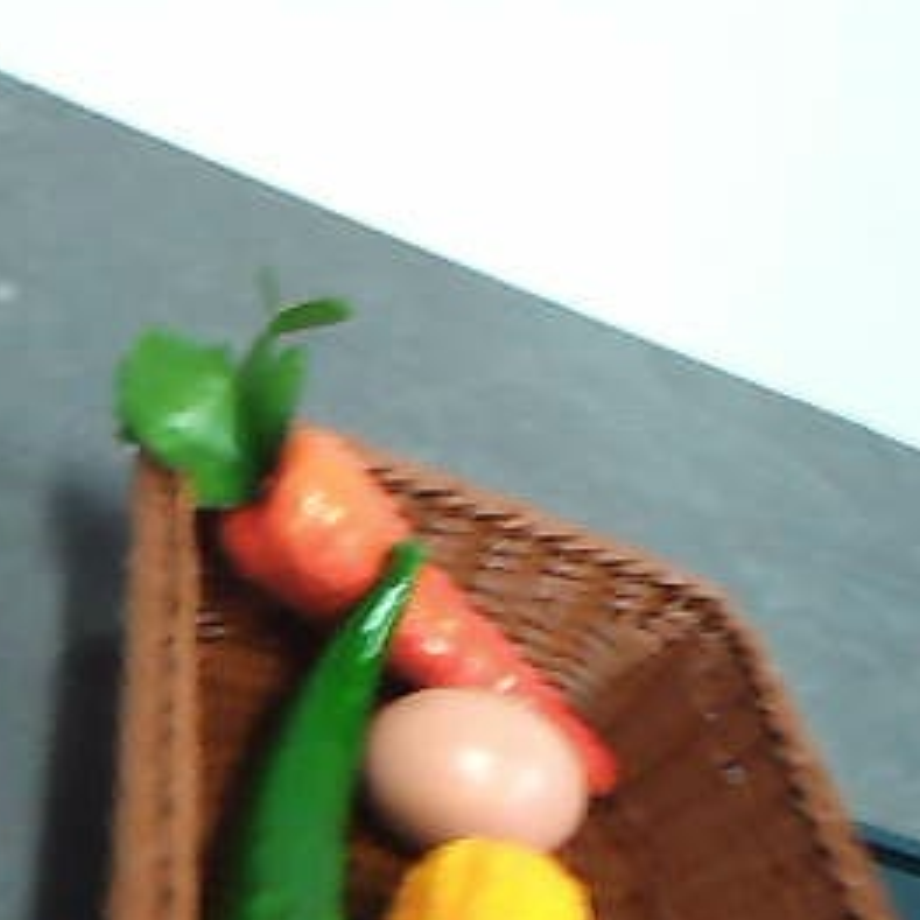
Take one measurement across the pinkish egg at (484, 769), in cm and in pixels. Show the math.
True span: about 5.6 cm
Opposite edges: (365, 769), (582, 769)
Span in the image = 582 - 365 = 217 px
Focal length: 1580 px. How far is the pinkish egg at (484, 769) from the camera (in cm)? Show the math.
Depth = focal length * true span / span in the image = 1580 * 5.6 / 217 = 40.8 cm
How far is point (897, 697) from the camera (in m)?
0.65
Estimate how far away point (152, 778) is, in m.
0.31
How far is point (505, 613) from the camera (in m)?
0.48
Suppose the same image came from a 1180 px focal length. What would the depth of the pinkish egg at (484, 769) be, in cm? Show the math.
Depth = focal length * true span / span in the image = 1180 * 5.6 / 217 = 30.5 cm
